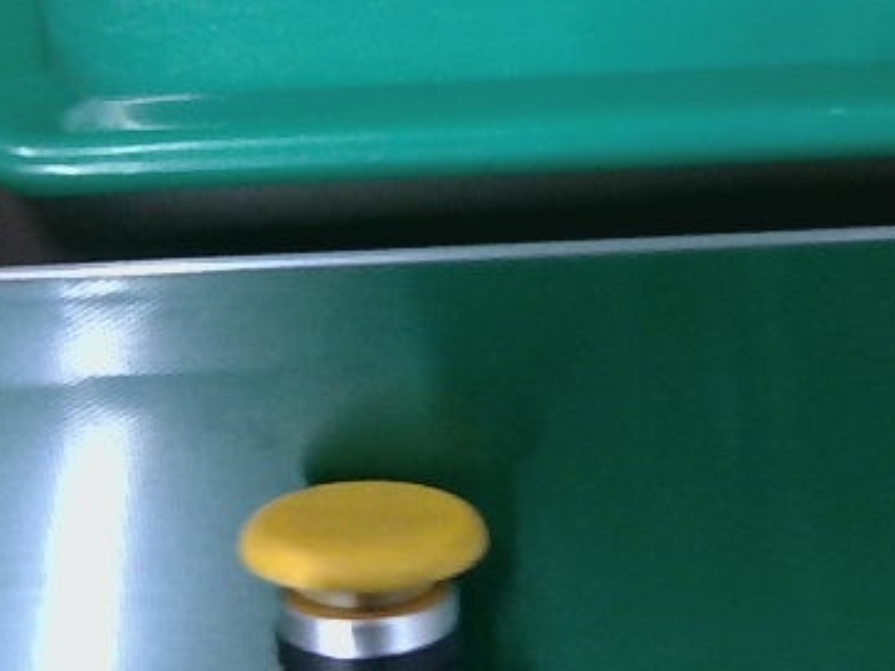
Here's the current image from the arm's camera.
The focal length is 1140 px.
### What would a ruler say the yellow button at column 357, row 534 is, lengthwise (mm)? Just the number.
37

